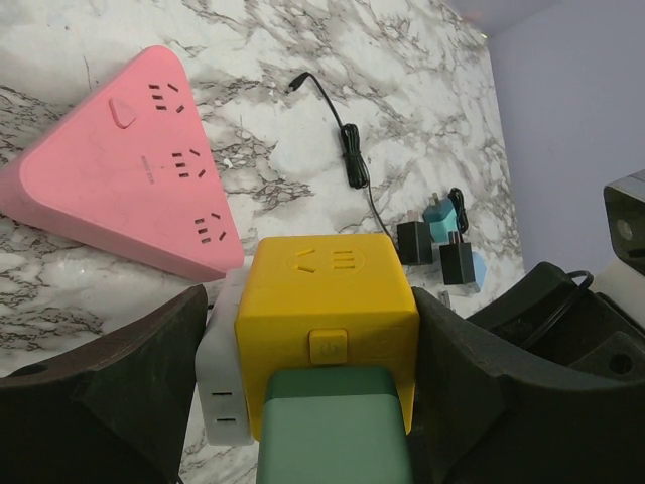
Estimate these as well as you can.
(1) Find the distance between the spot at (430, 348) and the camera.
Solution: 11.4cm
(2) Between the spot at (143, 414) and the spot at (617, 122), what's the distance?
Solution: 83.4cm
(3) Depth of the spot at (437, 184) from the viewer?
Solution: 55.0cm
